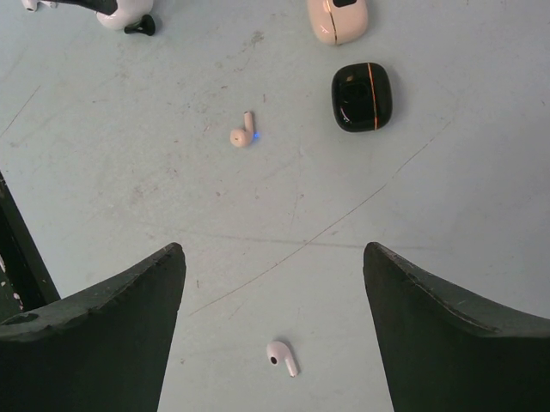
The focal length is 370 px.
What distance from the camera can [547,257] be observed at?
0.878 feet

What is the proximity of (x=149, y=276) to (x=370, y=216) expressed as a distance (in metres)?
0.211

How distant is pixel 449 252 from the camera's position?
0.277 metres

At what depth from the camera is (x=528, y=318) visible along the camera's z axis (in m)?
0.075

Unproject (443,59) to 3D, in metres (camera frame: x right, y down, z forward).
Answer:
(0.134, -0.117, 0.295)

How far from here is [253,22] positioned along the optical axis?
0.322 meters

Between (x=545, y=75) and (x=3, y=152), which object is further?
(x=3, y=152)

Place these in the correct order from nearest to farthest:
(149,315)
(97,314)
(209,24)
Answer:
(97,314) < (149,315) < (209,24)

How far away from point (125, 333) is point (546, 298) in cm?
29.2

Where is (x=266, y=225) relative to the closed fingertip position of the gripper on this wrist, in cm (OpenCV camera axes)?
(-0.5, -0.2, 15.1)

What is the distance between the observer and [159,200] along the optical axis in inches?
12.44

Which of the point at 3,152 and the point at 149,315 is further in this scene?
the point at 3,152

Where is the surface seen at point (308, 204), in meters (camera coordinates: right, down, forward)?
(0.027, -0.001, 0.297)

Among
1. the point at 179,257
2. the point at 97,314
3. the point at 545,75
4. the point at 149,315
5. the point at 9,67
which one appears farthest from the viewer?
the point at 9,67

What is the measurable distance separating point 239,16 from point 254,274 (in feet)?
0.735

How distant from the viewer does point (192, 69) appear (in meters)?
0.325

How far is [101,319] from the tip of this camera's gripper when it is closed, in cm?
7.8

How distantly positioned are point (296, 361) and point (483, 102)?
24.9cm

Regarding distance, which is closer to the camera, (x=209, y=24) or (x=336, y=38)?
(x=336, y=38)

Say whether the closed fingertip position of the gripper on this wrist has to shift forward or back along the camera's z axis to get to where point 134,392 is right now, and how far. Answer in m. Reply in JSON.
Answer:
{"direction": "back", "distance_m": 0.052}

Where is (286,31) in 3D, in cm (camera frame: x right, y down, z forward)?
(1.0, -15.0, 31.7)

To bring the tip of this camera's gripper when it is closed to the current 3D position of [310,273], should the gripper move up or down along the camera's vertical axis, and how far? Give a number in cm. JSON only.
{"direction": "down", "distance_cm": 3.5}

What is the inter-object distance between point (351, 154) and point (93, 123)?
0.759 feet

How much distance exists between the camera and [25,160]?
34.0 centimetres

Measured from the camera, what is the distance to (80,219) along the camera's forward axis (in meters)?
0.325

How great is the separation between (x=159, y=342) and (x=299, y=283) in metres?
0.182

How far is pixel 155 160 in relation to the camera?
1.052 feet
